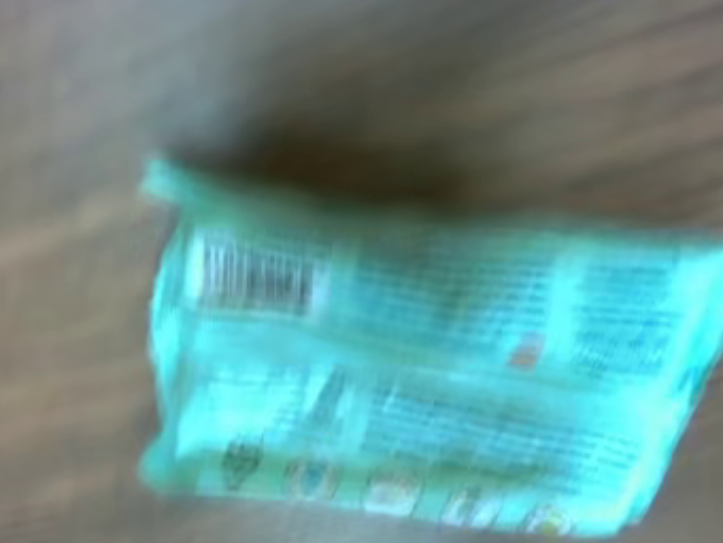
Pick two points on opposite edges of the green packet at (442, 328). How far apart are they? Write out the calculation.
True span ≈ 7.0 cm
Opposite edges: (419, 518), (455, 224)
Span in pixels = √((455 - 419)² + (518 - 224)²) = 296 px
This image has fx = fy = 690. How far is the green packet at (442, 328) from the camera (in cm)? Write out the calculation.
Depth = focal length · true span / span in pixels = 690 · 7.0 / 296 = 16.3 cm
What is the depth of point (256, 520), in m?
0.195
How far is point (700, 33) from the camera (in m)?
0.144
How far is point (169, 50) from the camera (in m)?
0.146
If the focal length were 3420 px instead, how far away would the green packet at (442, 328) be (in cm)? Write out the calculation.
Depth = focal length · true span / span in pixels = 3420 · 7.0 / 296 = 80.9 cm
